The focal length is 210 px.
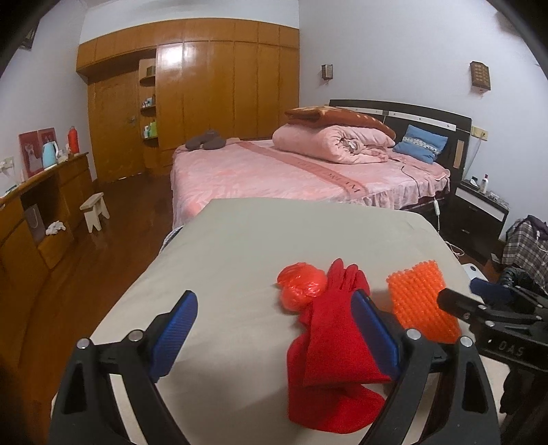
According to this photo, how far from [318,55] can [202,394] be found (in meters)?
3.63

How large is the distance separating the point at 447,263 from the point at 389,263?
14.2 cm

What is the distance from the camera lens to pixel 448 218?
3.938 ft

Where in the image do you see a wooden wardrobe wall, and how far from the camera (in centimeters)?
[219,89], 246.0 centimeters

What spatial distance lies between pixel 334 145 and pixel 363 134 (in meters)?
0.26

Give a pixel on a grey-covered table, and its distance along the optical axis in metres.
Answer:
(274, 240), 0.359 metres

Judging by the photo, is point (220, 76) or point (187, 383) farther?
point (220, 76)

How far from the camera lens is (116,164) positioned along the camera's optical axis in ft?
8.60

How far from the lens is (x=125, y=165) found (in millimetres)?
2712

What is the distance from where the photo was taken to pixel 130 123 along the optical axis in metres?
2.43

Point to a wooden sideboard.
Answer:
(41, 212)

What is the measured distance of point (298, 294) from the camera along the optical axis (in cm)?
21.0

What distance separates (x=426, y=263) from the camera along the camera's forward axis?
197 mm

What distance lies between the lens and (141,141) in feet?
8.51

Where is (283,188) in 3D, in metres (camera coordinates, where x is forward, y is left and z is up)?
(0.758, -0.035, 0.165)

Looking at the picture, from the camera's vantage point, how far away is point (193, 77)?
2.19 metres

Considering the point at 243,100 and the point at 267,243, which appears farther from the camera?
the point at 243,100

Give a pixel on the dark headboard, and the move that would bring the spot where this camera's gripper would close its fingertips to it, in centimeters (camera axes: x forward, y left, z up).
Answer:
(428, 115), offset (117.9, -143.3, 113.0)

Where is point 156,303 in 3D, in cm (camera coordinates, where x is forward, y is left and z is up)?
(22.9, 15.2, -9.1)

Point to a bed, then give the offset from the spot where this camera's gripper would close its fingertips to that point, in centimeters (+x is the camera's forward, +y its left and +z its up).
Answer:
(291, 175), offset (77.1, -7.9, 29.3)

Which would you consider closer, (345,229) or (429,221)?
(345,229)

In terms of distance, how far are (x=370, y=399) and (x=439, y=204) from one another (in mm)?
1659

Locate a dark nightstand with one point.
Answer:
[480,212]
